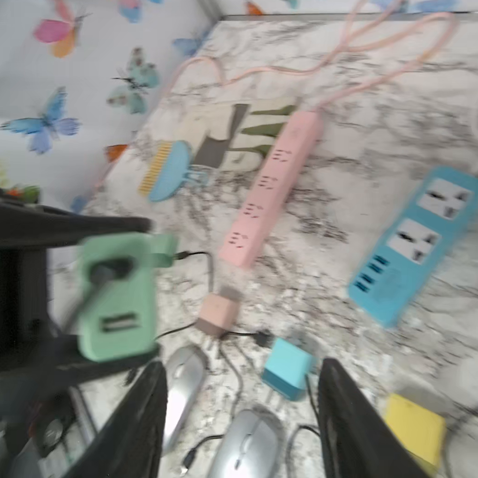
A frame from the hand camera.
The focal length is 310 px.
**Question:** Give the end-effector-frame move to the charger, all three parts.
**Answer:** In the tool frame, the charger is offset from the fingertips by 4.1 centimeters left, 1.4 centimeters up and 1.8 centimeters forward.

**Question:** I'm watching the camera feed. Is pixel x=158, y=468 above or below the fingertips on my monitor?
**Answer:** Pixel x=158, y=468 appears below the fingertips in the photo.

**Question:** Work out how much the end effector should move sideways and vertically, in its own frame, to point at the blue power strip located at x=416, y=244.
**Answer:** Aligning the claw with the blue power strip located at x=416, y=244 in the gripper's own frame takes 17.2 centimeters right and 7.6 centimeters down.

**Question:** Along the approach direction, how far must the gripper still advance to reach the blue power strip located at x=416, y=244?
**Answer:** Along the gripper's pointing direction, the blue power strip located at x=416, y=244 lies ahead of the fingertips by 18.7 centimeters.

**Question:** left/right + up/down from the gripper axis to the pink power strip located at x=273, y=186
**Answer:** To center the pink power strip located at x=273, y=186 on the tool axis, the gripper moves 5.0 centimeters right and 7.8 centimeters down.

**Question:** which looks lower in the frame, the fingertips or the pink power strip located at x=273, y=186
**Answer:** In the frame, the fingertips appear lower than the pink power strip located at x=273, y=186.

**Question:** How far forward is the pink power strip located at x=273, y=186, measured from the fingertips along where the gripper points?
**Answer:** The approach-axis offset between the TCP and the pink power strip located at x=273, y=186 is 31.8 centimeters.

